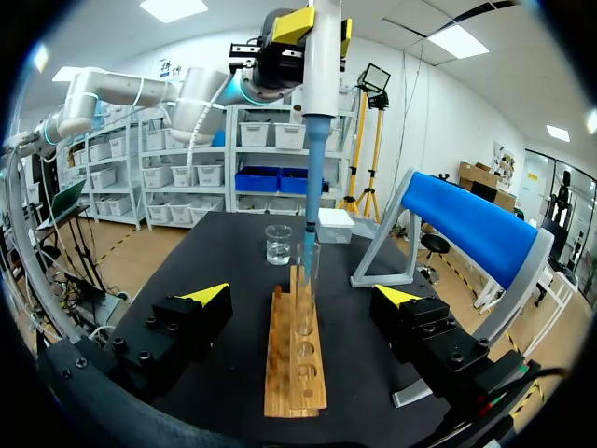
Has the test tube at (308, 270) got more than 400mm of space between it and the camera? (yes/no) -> no
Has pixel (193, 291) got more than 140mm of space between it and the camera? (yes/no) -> yes
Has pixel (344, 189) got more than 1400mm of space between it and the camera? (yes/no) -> yes
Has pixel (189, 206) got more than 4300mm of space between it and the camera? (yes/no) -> no
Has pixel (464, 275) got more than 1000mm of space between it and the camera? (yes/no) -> yes
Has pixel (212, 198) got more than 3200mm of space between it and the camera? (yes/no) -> no
